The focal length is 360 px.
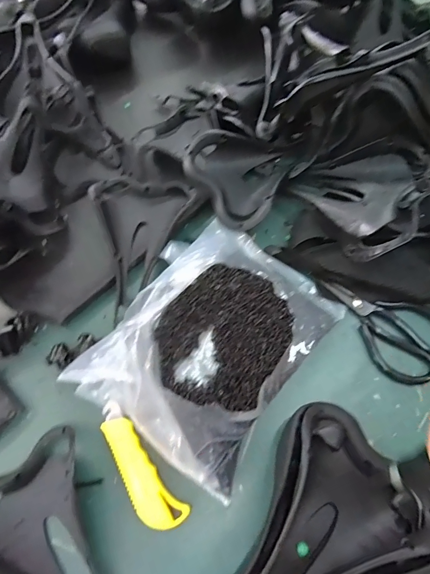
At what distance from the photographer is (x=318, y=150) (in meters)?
0.556

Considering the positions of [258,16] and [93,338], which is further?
[258,16]

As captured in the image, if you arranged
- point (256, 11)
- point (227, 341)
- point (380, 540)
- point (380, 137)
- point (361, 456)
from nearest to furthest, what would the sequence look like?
point (380, 540)
point (361, 456)
point (227, 341)
point (380, 137)
point (256, 11)

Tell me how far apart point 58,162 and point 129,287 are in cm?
25.4

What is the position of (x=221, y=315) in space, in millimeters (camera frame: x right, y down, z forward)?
(8, 36, 448)

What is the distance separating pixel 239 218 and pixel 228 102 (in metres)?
0.191

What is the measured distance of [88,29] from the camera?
639 mm

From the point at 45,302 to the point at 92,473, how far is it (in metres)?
0.219

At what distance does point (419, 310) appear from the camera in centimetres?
45.9

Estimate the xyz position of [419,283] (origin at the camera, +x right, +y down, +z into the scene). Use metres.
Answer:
(0.254, -0.004, 0.445)

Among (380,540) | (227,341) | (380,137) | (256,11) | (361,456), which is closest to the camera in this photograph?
(380,540)

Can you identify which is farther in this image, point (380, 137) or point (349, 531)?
point (380, 137)

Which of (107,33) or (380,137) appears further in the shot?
(107,33)

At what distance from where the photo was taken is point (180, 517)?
1.203ft

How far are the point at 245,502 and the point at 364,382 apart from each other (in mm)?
201

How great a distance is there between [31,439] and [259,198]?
42.5 cm

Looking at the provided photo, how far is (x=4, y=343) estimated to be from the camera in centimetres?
46.9

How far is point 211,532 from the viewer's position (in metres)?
0.404

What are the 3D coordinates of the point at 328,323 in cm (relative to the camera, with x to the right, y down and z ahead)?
(14.7, 4.7, 46.5)

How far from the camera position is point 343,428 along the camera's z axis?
0.374m

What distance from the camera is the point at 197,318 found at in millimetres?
447

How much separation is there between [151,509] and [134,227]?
1.163ft

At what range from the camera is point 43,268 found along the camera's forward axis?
56.0 centimetres
